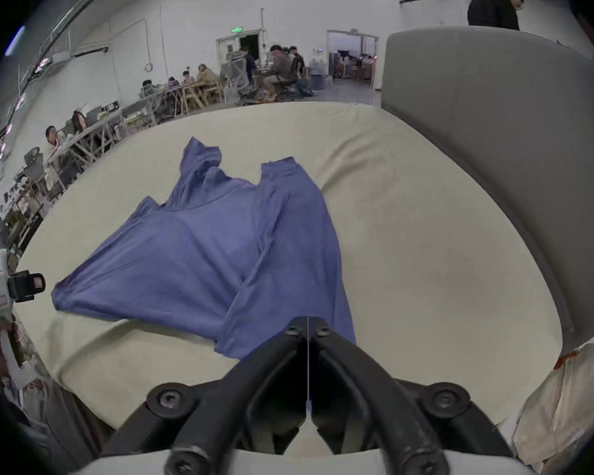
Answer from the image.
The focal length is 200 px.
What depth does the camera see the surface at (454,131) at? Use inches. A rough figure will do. 18
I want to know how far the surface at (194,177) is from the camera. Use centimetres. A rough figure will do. 41
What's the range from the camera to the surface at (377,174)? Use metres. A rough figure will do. 0.42
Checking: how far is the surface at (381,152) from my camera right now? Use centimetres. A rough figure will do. 51
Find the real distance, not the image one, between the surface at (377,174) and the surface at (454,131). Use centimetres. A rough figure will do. 41
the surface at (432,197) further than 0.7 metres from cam No
